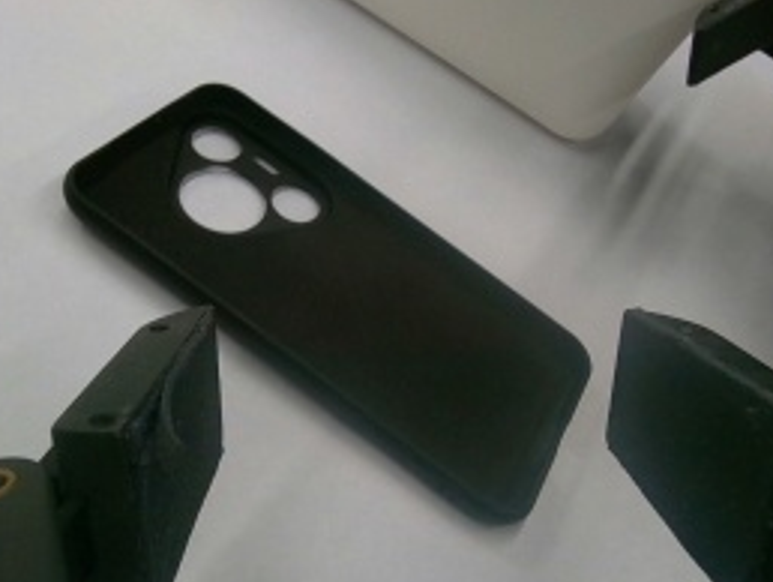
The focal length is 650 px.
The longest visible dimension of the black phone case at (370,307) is 16.8 centimeters.
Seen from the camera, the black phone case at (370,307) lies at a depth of 20.9 centimeters.
